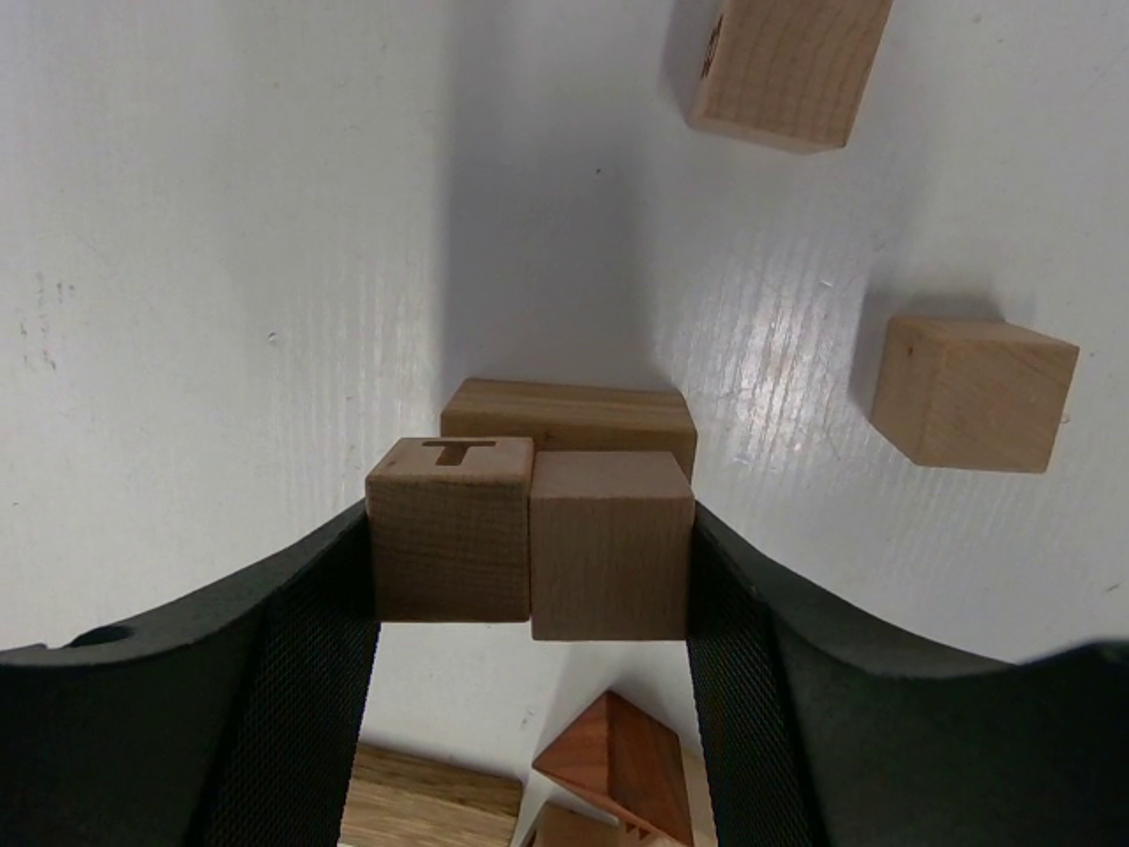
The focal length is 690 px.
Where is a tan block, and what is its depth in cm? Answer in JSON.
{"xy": [558, 415], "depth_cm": 16.0}
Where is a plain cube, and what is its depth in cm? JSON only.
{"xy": [609, 512], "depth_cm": 12.4}
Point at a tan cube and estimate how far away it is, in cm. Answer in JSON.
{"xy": [971, 396], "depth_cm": 14.9}
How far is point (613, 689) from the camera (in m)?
0.22
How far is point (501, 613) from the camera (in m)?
0.13
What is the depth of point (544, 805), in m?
0.23
